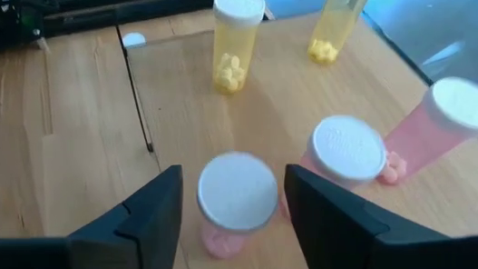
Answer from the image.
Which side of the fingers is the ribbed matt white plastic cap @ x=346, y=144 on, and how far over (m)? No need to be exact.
Right 0.04 meters
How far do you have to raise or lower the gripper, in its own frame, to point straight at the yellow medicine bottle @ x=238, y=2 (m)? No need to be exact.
Up 0.06 meters
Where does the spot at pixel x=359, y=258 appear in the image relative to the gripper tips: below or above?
Below
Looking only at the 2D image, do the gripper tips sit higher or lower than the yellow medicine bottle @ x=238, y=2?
Lower
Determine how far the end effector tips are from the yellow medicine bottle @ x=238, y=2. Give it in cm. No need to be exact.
9 centimeters
